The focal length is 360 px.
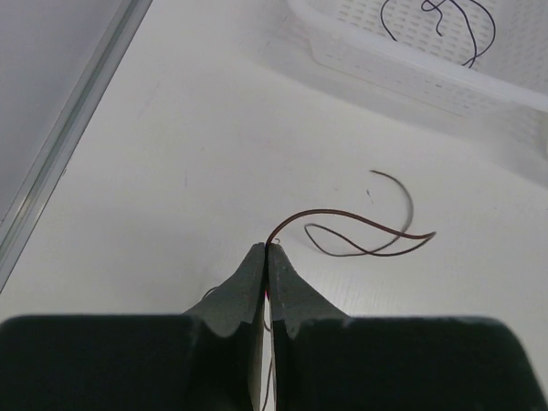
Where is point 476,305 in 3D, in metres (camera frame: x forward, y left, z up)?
(0.353, -0.199, -0.099)

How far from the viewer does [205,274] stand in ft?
1.116

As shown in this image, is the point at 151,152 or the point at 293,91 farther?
the point at 293,91

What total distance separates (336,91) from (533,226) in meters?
0.252

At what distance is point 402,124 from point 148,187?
27.7 cm

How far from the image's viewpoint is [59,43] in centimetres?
36.4

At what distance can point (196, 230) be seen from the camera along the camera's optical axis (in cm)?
34.9

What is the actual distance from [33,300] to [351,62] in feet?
1.276

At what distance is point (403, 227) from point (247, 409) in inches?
12.84

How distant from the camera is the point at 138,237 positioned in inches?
13.51

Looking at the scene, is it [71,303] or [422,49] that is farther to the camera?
[422,49]

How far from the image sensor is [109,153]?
0.360 m

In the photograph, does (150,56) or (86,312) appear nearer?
(86,312)

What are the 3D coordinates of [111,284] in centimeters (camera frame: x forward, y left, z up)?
(33.1, 15.6, -7.6)

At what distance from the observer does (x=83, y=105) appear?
1.264 feet

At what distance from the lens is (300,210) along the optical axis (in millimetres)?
361

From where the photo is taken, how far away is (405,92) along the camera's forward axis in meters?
0.389
